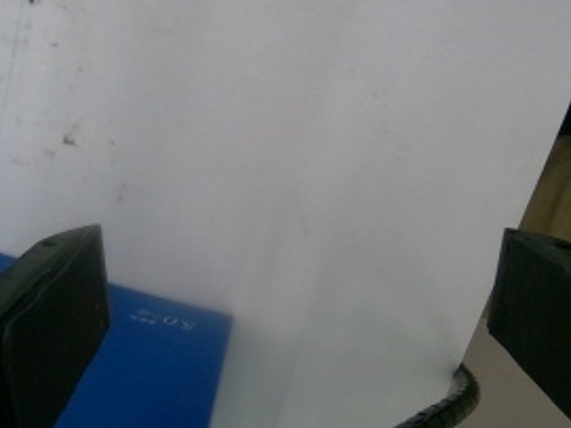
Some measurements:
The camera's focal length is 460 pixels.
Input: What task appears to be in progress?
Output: The gripper appears to be positioned over a pale surface with its fingers open, possibly to pick something up, although the exact task is not clear.
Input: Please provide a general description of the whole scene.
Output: A pale, lightly marked surface fills most of the view, with a flat blue item bearing small light-coloured print at the lower left. Dark gripper fingers appear at the left and right edges, and a dark, cord-like object curves in at the lower right. A brownish area is visible beyond the pale surface on the right.
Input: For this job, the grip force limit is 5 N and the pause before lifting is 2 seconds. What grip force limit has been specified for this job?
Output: The limit is 5 N.
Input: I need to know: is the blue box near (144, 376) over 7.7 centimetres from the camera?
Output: Yes.
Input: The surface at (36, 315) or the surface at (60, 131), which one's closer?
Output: The surface at (36, 315).
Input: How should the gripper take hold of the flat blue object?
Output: It should approach an exposed edge of the object and close gently to avoid bending or scratching it.
